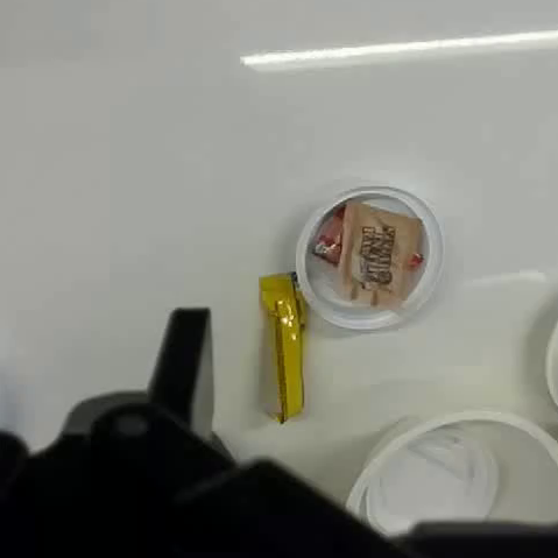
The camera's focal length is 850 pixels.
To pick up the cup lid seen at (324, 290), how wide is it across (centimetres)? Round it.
Approximately 9 centimetres.
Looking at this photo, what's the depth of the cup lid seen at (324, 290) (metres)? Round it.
Close to 0.53 metres.
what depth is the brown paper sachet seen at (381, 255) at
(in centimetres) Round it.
Approximately 51 centimetres.
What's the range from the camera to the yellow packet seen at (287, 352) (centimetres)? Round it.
52 centimetres.
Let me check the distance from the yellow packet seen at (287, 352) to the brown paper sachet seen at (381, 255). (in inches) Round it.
approx 3 inches
